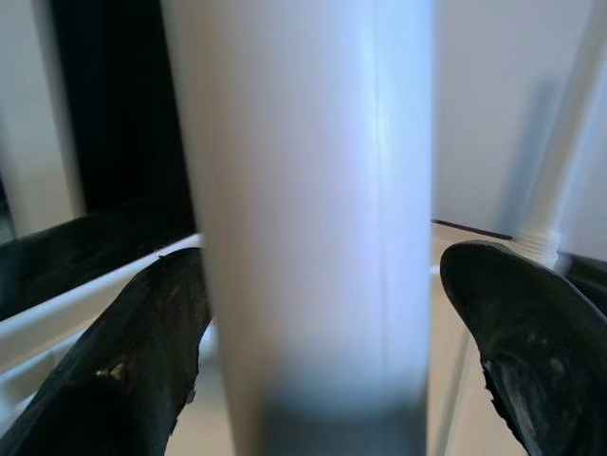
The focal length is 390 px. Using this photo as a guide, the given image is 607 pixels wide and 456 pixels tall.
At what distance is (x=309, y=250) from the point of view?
63 millimetres

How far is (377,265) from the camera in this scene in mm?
67

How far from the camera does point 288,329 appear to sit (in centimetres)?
6.6

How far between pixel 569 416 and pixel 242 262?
0.057 m

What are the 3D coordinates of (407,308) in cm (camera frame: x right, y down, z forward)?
(2.1, 1.7, 7.8)

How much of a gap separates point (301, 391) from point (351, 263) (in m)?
0.024

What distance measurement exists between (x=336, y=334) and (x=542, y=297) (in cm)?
3.8

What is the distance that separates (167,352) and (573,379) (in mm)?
67

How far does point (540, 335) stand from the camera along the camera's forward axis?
65 mm

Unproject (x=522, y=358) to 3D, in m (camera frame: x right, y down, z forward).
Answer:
(0.039, 0.024, 0.068)

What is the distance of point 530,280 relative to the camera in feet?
0.236

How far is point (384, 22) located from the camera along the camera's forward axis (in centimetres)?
6.1

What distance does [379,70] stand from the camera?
6.1 cm

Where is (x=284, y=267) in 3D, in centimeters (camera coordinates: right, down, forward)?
(-0.3, 0.7, 6.4)

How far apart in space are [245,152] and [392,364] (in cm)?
4.5

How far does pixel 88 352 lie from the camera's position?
6.0 centimetres

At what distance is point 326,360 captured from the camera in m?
0.066

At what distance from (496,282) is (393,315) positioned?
0.024m
